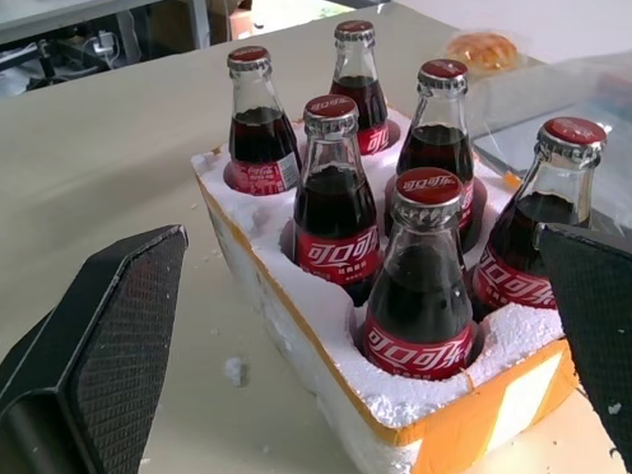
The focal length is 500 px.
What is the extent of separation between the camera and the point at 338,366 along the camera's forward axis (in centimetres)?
23.5

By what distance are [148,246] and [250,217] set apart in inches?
8.98

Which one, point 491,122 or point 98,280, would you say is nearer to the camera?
point 98,280

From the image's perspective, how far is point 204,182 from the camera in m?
0.349

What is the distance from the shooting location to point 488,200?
0.317 metres

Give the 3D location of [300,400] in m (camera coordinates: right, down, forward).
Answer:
(-0.011, 0.105, 0.328)

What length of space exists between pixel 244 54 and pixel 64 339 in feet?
0.901

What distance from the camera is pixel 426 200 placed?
0.192 metres

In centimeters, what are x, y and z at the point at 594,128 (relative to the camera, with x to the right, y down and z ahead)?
(12.5, -4.9, 23.1)

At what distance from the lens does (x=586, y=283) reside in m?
0.088

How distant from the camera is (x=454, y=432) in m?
0.243

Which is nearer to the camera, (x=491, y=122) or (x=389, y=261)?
(x=389, y=261)

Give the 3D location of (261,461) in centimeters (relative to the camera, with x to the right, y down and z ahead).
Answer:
(-3.2, 13.2, 30.0)

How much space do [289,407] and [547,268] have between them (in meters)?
0.252

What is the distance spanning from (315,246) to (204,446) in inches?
5.62

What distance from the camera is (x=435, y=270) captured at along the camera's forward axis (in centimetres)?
20.5

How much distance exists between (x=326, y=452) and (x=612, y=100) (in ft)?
1.463

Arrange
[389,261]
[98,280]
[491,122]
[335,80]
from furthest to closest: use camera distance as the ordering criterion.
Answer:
[491,122] → [335,80] → [389,261] → [98,280]

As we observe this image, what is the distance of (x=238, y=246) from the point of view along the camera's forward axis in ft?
1.085

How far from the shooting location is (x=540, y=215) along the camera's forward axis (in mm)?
241

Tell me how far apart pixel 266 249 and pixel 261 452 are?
12.2 cm

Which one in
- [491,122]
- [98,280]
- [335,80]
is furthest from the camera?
[491,122]

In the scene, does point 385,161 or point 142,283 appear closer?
point 142,283
